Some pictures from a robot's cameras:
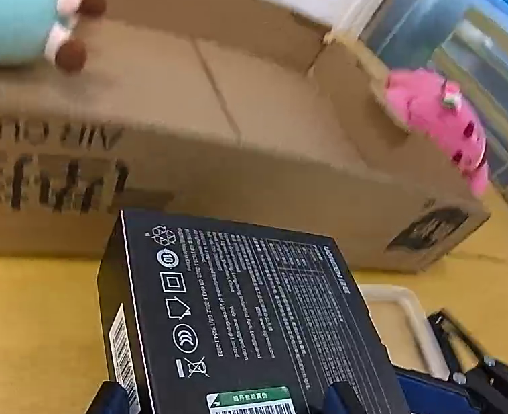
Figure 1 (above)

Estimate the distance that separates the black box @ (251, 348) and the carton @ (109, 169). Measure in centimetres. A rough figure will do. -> about 9 cm
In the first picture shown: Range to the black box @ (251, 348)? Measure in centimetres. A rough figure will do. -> about 12 cm
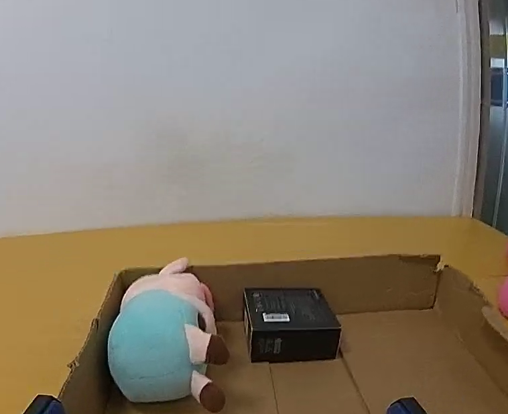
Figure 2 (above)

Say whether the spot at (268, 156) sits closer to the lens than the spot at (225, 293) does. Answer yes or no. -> no
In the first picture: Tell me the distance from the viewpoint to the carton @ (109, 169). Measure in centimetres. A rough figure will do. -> about 16 cm
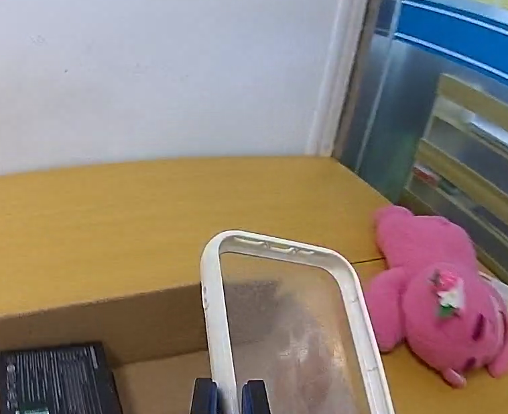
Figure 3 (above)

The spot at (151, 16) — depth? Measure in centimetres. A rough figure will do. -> about 69 cm
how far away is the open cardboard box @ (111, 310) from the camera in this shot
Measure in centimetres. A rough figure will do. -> about 35 cm
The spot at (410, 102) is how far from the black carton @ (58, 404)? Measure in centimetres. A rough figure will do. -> about 90 cm
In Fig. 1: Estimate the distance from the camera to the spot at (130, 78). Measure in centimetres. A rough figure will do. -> about 33 cm
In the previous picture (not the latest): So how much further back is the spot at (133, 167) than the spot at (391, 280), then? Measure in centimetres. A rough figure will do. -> about 40 cm
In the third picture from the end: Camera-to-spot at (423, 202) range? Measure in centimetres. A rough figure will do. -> about 25 cm
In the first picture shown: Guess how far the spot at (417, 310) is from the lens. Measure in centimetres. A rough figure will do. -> about 30 cm
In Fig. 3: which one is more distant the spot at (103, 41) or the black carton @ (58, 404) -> the spot at (103, 41)
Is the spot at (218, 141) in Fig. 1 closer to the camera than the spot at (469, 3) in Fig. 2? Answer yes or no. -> yes
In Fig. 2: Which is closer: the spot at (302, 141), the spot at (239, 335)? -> the spot at (239, 335)
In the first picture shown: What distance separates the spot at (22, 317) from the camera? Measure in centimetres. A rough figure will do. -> about 16 cm
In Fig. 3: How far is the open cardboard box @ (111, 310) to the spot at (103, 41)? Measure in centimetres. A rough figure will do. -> about 53 cm
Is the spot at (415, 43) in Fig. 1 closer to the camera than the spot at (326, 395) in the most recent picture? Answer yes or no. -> no
